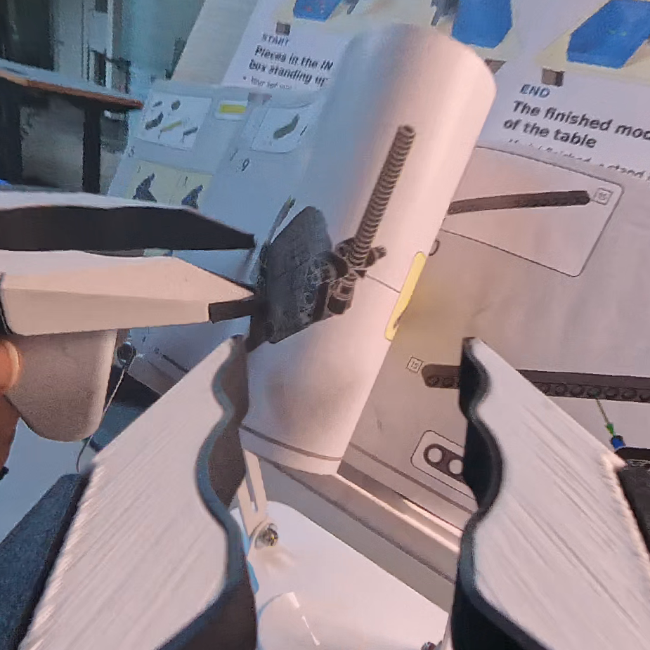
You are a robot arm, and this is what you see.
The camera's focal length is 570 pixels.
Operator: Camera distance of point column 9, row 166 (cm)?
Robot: Somewhere near 376.1 centimetres.
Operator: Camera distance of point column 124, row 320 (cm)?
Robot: Somewhere near 15.7 centimetres.
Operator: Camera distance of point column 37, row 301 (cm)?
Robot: Somewhere near 14.9 centimetres.
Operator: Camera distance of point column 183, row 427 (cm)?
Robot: Somewhere near 10.1 centimetres.
